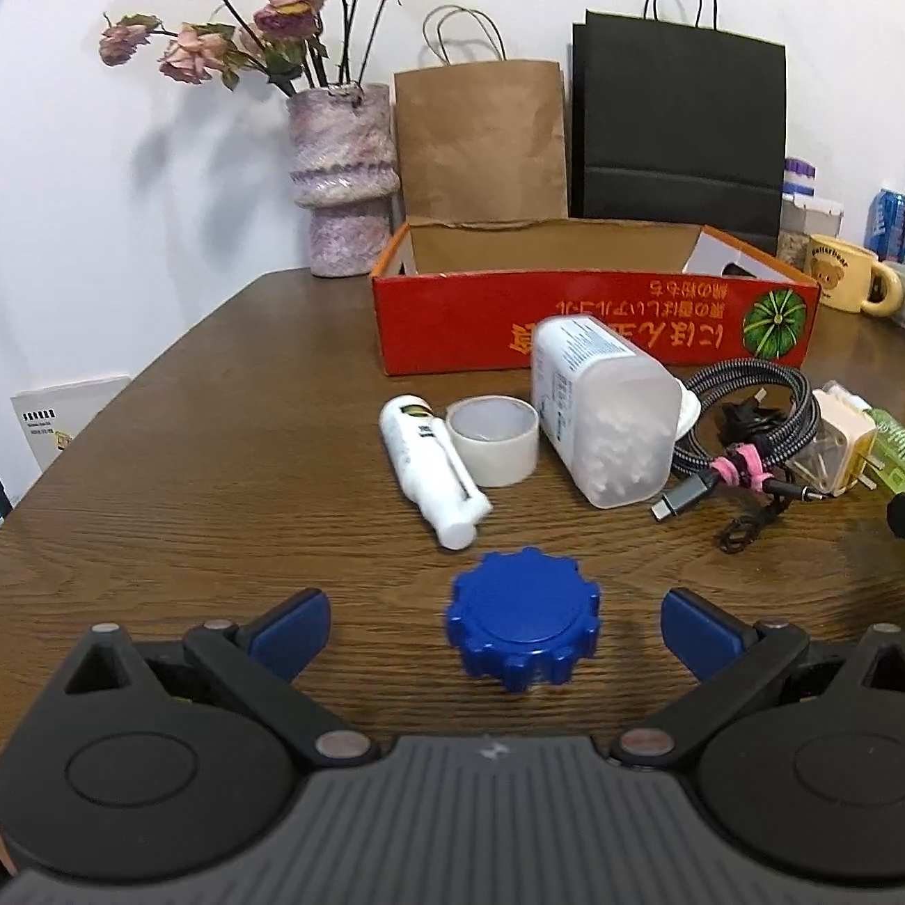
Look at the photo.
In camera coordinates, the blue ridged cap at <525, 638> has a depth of sixteen centimetres.
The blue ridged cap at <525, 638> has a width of five centimetres.
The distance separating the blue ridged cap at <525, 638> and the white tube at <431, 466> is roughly nine centimetres.
